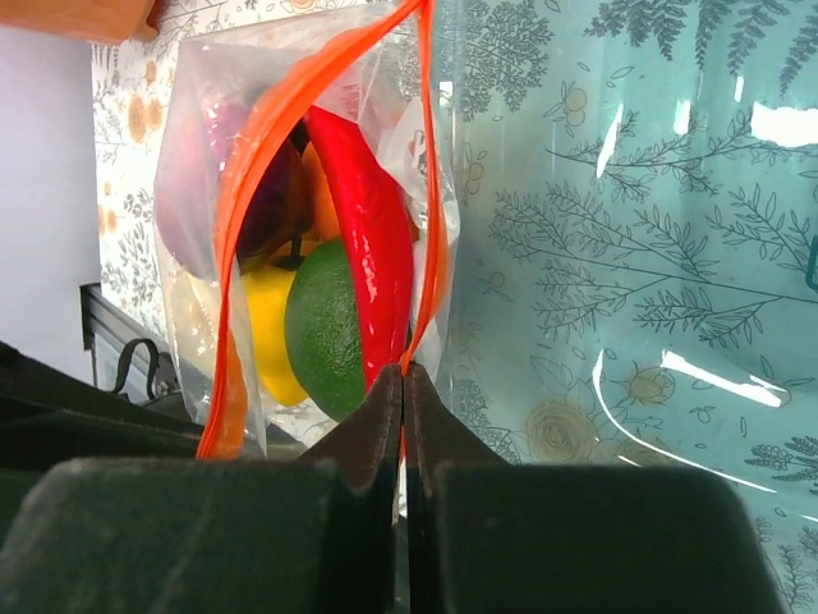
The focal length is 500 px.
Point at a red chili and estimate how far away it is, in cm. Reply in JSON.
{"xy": [373, 218], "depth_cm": 18.0}
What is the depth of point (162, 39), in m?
0.451
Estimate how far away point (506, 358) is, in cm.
27.1
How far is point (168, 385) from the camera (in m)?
0.532
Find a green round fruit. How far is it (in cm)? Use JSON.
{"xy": [322, 335], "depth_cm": 20.8}
